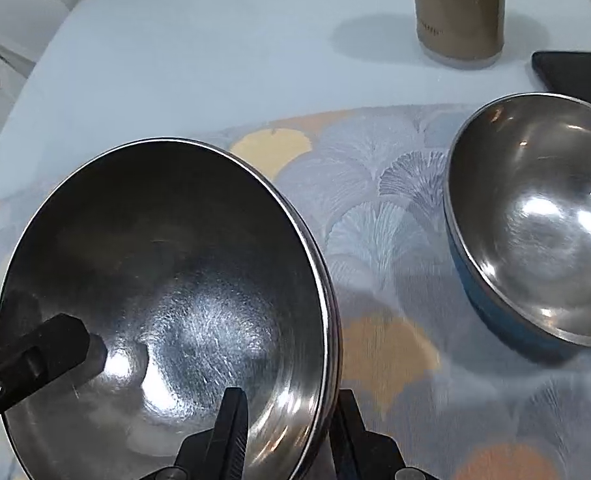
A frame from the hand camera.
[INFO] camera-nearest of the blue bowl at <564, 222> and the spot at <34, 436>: The spot at <34, 436>
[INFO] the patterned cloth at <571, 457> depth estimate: 13.9 centimetres
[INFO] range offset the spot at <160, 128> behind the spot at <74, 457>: 21.9 centimetres
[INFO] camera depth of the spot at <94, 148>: 34.9 centimetres
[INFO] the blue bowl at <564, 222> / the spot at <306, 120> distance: 17.5 centimetres
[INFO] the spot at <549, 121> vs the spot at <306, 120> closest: The spot at <549, 121>
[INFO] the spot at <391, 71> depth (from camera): 28.7 centimetres
